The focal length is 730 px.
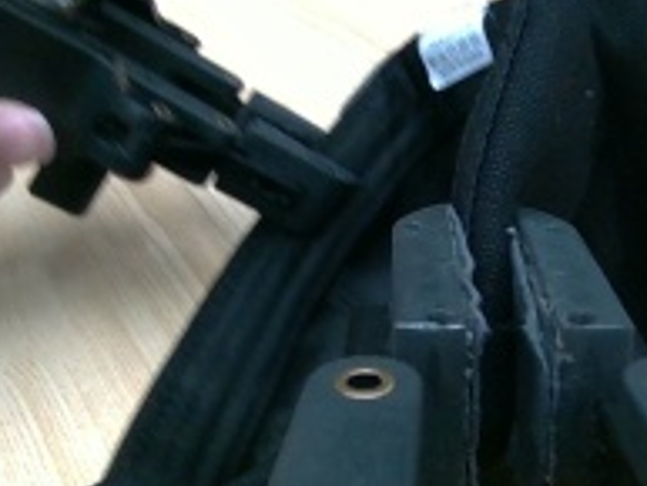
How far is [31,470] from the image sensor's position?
0.218 metres

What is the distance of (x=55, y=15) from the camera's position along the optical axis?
188mm

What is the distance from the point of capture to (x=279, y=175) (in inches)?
8.08

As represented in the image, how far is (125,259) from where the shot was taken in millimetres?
275

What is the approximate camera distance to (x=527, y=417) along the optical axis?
82 millimetres

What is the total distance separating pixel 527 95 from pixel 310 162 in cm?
10.6

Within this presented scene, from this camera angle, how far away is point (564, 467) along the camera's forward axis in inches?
2.98

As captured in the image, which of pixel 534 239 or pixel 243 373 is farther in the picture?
pixel 243 373

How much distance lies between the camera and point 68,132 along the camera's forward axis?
7.45 inches

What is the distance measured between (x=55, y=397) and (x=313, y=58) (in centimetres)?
20.1

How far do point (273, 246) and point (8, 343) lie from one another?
0.342ft

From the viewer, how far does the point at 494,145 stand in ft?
0.331

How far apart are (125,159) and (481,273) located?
0.120m

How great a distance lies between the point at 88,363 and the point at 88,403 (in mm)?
16

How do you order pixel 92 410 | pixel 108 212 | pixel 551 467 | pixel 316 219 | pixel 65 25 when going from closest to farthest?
pixel 551 467 → pixel 65 25 → pixel 316 219 → pixel 92 410 → pixel 108 212

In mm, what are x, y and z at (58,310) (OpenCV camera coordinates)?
(-89, 23, 261)

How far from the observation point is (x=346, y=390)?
0.069m

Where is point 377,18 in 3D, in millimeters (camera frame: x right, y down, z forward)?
(29, -119, 382)

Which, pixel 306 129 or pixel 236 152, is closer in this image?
pixel 236 152

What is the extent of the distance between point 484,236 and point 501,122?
0.060ft

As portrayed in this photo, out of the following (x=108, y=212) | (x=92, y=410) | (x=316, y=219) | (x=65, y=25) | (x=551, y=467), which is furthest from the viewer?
(x=108, y=212)

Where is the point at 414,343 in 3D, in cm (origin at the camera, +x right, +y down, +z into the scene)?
(1.0, 1.1, 7.7)

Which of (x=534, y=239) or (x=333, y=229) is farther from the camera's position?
(x=333, y=229)
